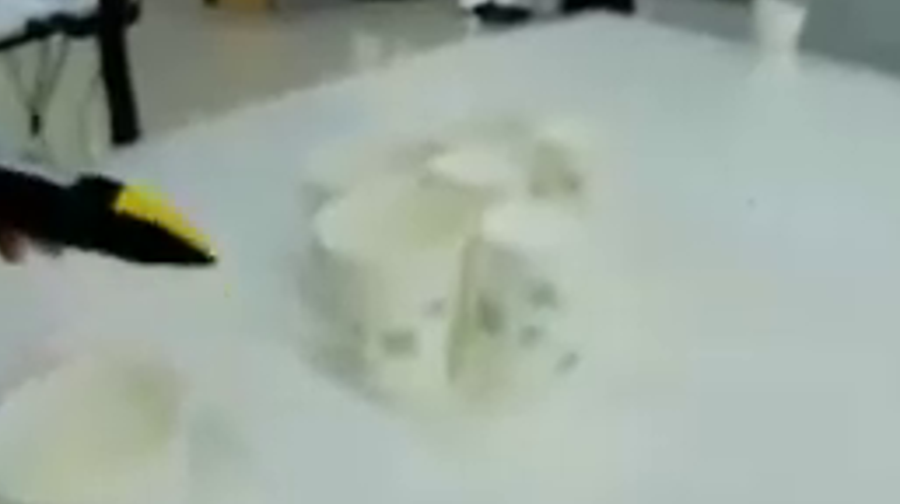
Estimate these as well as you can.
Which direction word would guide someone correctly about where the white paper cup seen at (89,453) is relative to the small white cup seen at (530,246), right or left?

left

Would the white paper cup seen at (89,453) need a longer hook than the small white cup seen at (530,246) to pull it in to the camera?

no

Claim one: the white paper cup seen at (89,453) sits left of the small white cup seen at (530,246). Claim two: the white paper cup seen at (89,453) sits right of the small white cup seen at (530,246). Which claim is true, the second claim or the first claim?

the first claim

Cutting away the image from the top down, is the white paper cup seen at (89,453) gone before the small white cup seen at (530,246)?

no

